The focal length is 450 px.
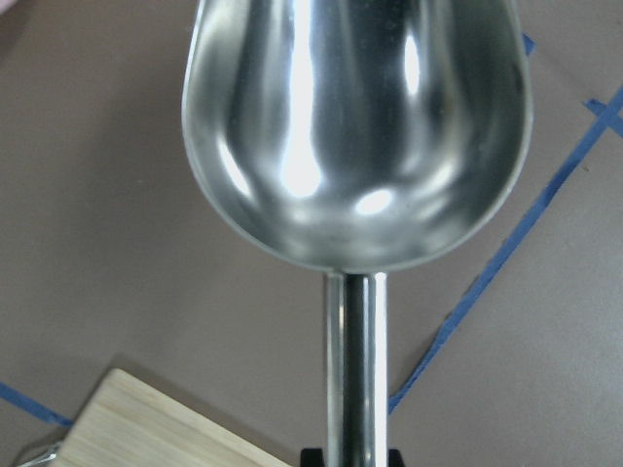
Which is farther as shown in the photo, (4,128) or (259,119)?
(4,128)

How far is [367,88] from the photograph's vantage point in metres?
0.13

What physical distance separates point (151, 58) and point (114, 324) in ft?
0.58

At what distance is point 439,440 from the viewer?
1.123 feet

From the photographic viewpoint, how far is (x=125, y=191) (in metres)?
0.29

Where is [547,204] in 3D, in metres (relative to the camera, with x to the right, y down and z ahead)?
(0.167, -0.019, 0.321)

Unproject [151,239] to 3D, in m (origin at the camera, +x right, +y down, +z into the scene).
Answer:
(-0.108, 0.005, 0.301)

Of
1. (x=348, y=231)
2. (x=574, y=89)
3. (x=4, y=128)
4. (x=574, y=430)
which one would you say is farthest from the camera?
(x=574, y=430)

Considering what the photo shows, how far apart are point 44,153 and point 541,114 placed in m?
0.33

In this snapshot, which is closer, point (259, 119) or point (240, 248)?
point (259, 119)

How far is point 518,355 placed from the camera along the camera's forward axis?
1.106ft

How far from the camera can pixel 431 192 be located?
0.13 m

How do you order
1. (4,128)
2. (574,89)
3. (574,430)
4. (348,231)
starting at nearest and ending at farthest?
(348,231), (4,128), (574,89), (574,430)

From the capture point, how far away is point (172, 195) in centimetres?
29.7

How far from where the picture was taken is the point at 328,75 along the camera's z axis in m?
0.13

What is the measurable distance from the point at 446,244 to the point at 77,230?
0.835 feet

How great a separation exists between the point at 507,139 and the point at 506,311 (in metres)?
0.23

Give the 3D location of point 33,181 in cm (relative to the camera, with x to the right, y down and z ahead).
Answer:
(-17.9, -3.3, 28.8)

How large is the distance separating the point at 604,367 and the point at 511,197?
156mm

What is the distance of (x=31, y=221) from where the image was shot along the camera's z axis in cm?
29.2

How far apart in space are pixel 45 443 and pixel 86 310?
0.10 m

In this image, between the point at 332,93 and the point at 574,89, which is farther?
the point at 574,89

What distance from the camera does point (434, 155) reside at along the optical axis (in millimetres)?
130
